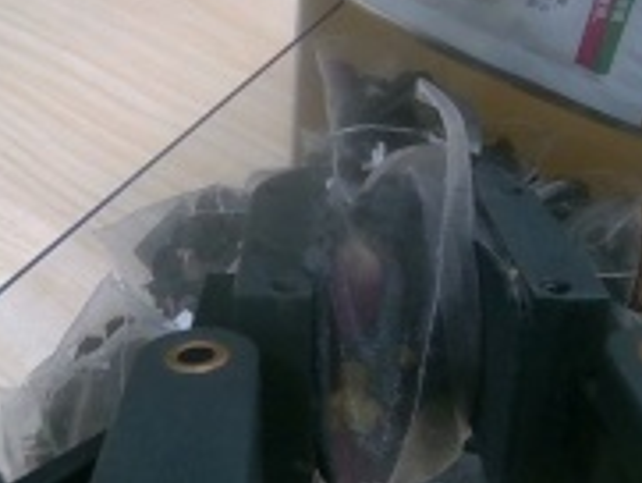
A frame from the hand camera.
* **sensor-to-point at 72,51 distance:** 354 millimeters.
* **camera-to-point at 487,296 distance:** 85 millimeters.
* **depth to the point at 512,47:** 167 millimeters.
